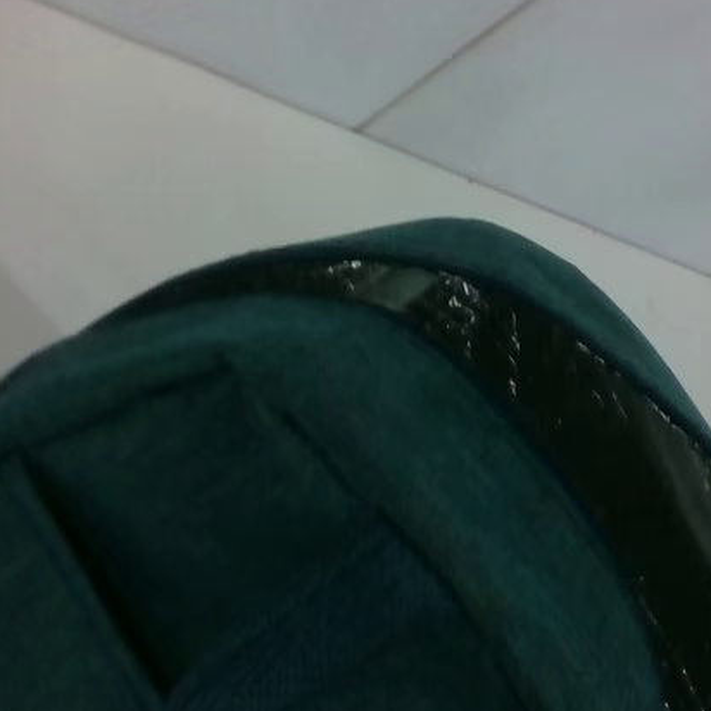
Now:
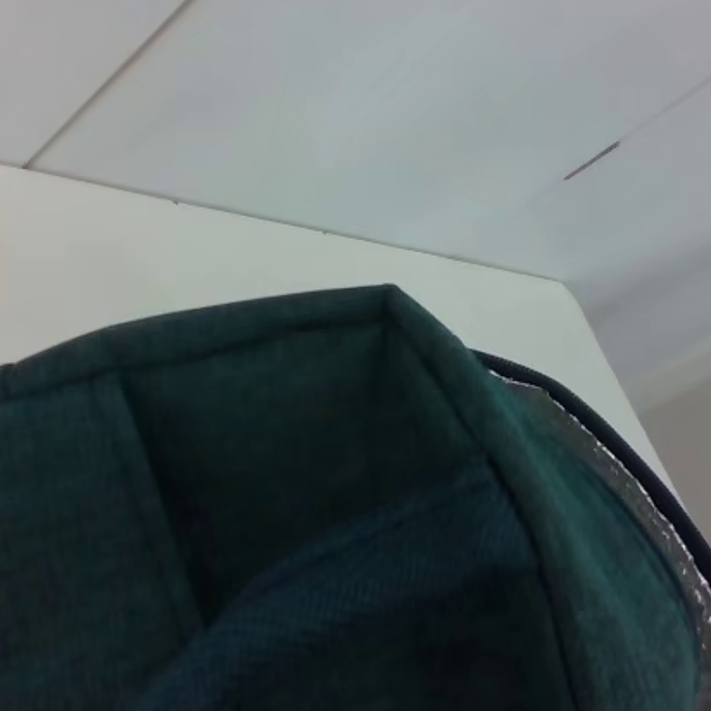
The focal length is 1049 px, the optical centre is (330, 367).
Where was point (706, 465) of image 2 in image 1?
out of view
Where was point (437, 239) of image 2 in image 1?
[700, 254]
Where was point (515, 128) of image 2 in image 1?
out of view
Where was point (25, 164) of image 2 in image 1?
[355, 128]
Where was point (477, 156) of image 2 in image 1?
out of view
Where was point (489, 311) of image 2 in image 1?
out of view
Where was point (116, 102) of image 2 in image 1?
[449, 78]
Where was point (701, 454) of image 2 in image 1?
out of view
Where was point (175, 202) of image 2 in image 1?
[469, 182]
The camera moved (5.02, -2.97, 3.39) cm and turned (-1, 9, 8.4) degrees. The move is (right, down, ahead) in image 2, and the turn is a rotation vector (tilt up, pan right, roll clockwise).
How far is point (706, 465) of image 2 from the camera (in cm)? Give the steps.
Match in image 1: out of view, so can't triangulate
Estimated depth ≈ 154.0 cm
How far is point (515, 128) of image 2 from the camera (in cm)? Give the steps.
Match in image 1: out of view, so can't triangulate
Estimated depth ≈ 61.5 cm
